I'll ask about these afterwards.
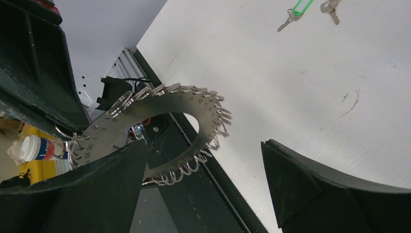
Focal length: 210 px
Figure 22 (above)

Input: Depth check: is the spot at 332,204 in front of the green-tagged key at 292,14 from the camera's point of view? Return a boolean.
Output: true
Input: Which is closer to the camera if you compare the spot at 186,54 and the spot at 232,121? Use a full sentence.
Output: Comparing how far the spot at 186,54 and the spot at 232,121 are from the camera, the nearer is the spot at 232,121.
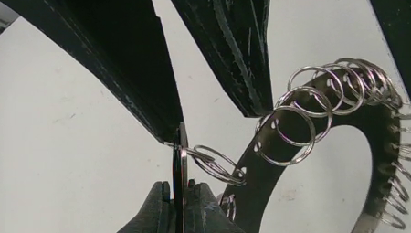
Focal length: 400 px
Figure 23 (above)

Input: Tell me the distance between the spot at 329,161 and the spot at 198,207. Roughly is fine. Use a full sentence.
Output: distance from the spot at 329,161 to the spot at 198,207 is roughly 25 cm
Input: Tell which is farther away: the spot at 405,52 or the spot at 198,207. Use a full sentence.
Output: Of the spot at 405,52 and the spot at 198,207, the more remote from the camera is the spot at 405,52.
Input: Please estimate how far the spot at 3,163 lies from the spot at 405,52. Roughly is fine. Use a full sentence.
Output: Between the spot at 3,163 and the spot at 405,52, the distance is 63 cm.
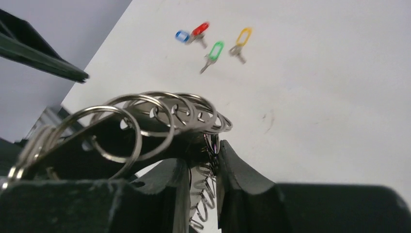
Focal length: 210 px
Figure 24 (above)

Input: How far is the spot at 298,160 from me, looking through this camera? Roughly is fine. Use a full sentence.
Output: The z-distance from the camera to the spot at 298,160 is 34 cm.
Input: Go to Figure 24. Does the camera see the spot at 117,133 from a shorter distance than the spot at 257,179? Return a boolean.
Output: false
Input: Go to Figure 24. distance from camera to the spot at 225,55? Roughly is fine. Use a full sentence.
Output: The depth of the spot at 225,55 is 47 cm.
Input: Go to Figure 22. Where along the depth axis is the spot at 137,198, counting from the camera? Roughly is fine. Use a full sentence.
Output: From where the picture was taken, the spot at 137,198 is about 13 cm away.
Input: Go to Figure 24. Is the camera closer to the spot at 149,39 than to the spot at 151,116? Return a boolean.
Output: false
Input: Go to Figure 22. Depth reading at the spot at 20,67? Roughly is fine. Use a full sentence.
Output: The distance from the camera to the spot at 20,67 comes out to 12 cm.
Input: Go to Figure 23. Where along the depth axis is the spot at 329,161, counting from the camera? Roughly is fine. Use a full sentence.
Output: As far as I can tell, the spot at 329,161 is 34 cm from the camera.
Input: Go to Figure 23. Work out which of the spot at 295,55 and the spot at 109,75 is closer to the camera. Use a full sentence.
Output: Of the two, the spot at 295,55 and the spot at 109,75, the one nearest the camera is the spot at 109,75.
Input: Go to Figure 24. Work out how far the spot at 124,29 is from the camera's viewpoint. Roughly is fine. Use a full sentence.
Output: The image puts the spot at 124,29 at a depth of 67 cm.
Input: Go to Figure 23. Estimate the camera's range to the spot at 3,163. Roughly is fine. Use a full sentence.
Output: The range from the camera to the spot at 3,163 is 67 cm.
